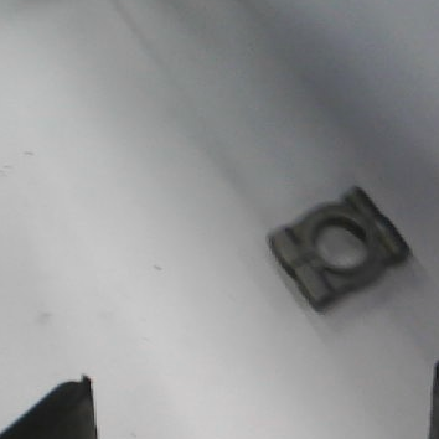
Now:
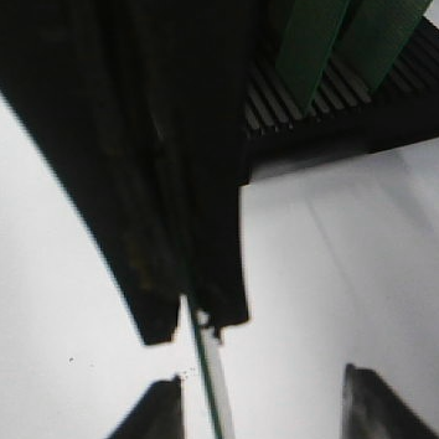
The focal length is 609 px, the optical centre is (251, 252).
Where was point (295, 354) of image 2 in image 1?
[116, 132]
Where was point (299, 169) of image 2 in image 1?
out of view
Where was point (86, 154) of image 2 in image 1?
moved
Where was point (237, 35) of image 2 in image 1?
moved
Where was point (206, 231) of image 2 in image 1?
moved
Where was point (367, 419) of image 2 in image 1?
on the gripper
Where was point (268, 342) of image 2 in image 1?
[87, 126]
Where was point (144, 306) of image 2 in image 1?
moved
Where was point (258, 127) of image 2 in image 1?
out of view
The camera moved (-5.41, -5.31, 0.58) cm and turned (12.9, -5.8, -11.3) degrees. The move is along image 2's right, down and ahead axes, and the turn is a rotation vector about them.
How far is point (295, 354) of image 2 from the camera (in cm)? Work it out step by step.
In image 1: (116, 132)
Lens distortion: small
Without the rotation = (116, 132) rotated by (-12.9, 5.8, 11.3) degrees = (193, 253)
Disparity in x = 193 - 295 = -102 px
Pixels from centre = 193 - 251 = -58 px
Depth = (focal length * move right - pixels from centre * move ahead) / disparity = (609 * (-5.41) - (-58) * 0.58) / (-102) = (-3294.69 - (-33.64)) / (-102) = -3261.05 / (-102) = 32.0 cm
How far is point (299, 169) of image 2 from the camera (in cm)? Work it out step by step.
In image 1: out of view, so can't triangulate
Depth ~ 40.2 cm
